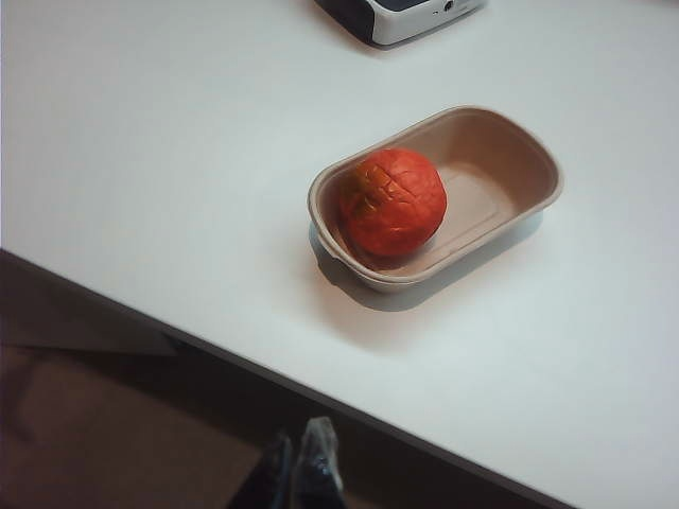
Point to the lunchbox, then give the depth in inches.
[517, 148], 15.2 inches

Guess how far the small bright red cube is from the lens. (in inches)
no small bright red cube in this image

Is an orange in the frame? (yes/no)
yes

